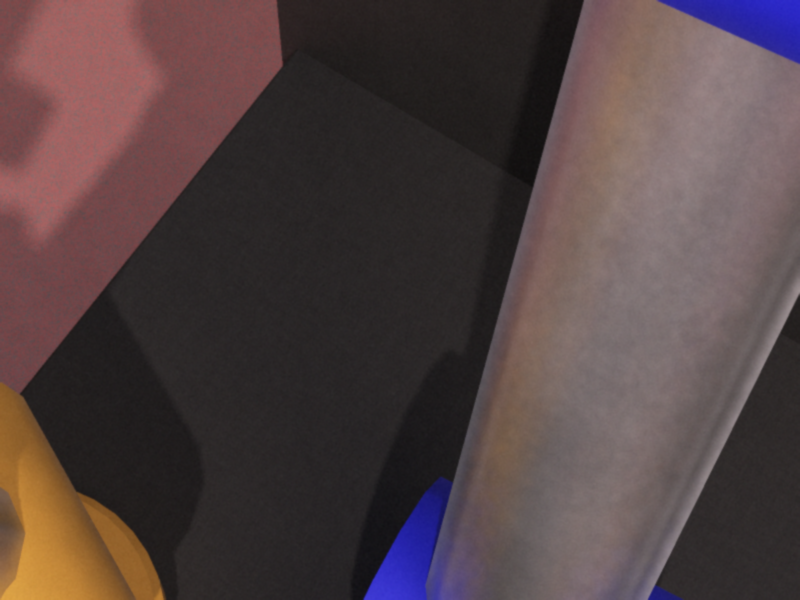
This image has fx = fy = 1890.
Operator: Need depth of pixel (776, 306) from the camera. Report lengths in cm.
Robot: The depth is 52.2 cm.
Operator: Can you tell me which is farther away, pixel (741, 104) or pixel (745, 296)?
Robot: It's pixel (745, 296).
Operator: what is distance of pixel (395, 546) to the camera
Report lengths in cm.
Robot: Approximately 75.2 cm.
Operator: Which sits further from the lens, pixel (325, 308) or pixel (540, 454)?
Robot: I'd go with pixel (325, 308).
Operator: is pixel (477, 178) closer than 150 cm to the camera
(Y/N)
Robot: Y
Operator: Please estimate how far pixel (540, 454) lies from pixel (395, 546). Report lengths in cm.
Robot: They're about 17.6 cm apart.
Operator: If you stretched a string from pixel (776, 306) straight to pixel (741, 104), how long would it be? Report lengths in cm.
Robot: Looks like 9.8 cm.
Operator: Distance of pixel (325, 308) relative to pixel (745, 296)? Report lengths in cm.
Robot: Estimated: 46.7 cm.
